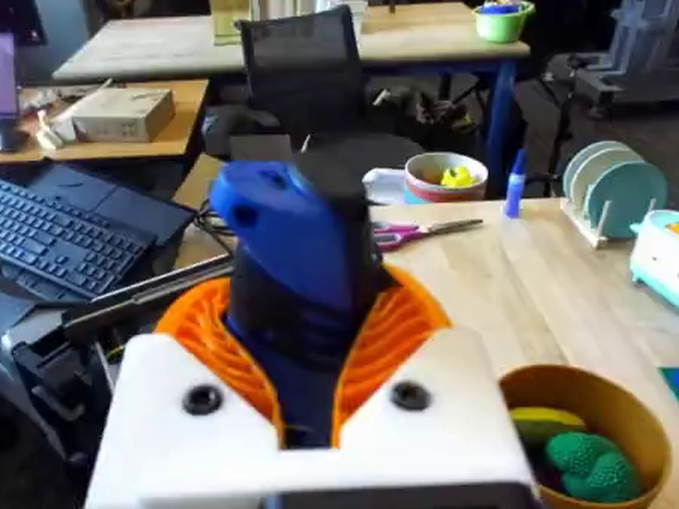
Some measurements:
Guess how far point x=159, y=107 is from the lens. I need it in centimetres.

128.4cm.

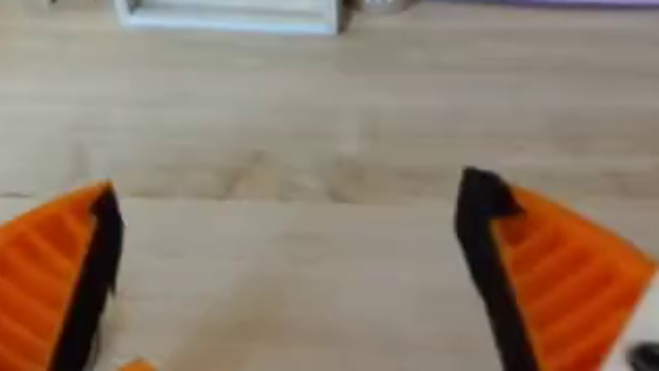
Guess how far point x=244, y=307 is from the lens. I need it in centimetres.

44.9cm.

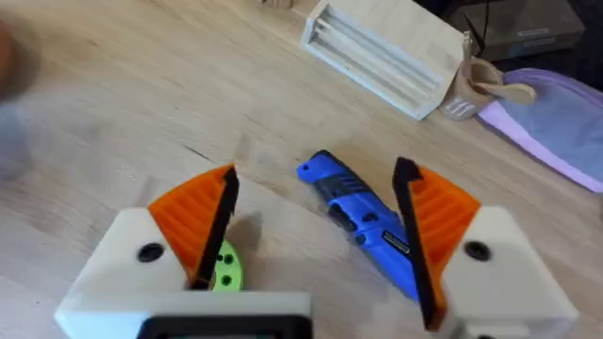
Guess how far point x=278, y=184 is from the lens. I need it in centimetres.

38.3cm.

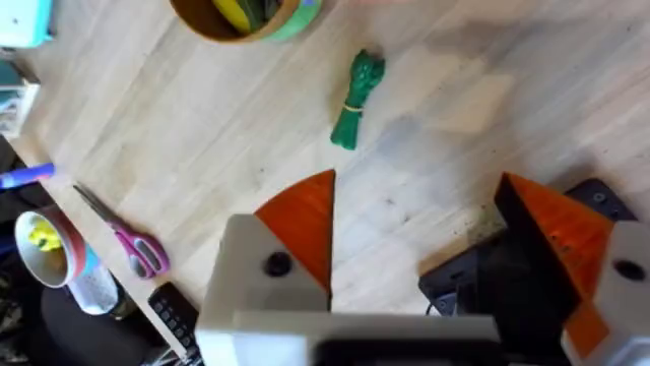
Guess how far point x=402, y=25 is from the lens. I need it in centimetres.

34.6cm.

